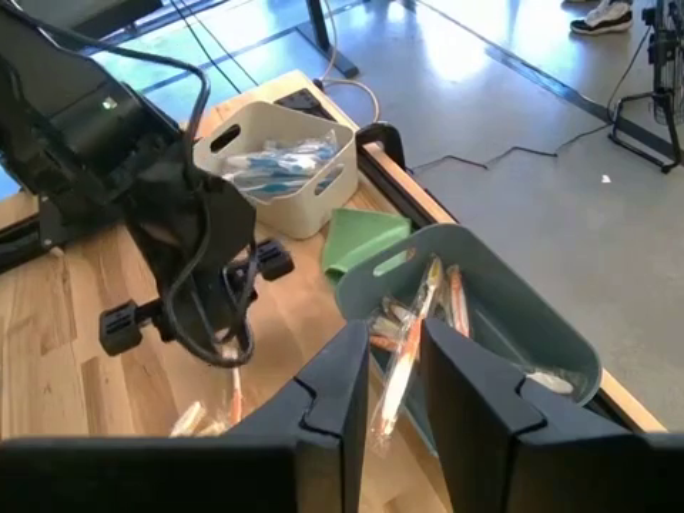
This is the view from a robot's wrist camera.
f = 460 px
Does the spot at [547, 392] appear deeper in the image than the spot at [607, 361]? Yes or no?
No

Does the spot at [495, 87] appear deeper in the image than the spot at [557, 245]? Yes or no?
Yes

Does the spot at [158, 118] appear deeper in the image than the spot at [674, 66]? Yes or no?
No

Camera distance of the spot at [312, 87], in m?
0.77 m

